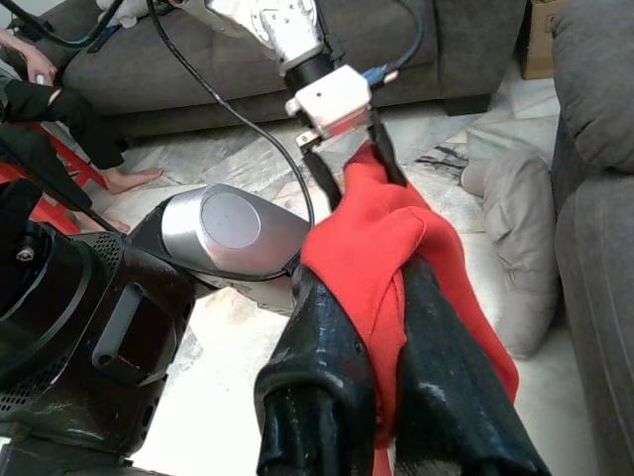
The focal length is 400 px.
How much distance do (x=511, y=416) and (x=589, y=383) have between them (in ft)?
1.70

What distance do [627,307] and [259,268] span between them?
40.4 centimetres

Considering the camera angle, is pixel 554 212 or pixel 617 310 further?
pixel 554 212

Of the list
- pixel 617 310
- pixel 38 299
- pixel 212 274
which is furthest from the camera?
pixel 617 310

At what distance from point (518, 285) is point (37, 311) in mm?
796

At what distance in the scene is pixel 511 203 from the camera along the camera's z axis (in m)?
0.80

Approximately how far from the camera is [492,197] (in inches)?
33.08

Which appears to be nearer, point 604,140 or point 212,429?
point 604,140

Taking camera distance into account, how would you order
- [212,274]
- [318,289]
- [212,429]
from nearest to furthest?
[318,289] → [212,274] → [212,429]

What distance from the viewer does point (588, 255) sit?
0.51 metres

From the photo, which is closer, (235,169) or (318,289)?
(318,289)

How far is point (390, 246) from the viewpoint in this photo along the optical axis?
7.7 centimetres

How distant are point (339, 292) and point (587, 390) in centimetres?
54.3

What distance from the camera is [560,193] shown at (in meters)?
0.72

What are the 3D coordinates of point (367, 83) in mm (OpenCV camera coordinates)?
(38, -109, 294)

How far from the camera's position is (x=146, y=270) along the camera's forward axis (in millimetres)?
269

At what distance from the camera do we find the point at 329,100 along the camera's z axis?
29.3cm

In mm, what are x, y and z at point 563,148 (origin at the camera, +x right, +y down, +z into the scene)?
(424, -146, 683)

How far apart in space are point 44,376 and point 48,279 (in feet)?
0.17

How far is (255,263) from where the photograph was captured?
0.33 m

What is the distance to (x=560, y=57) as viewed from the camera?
0.53 metres

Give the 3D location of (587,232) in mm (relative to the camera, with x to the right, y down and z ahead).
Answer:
(355, -1, 519)

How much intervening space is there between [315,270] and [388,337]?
0.02 metres
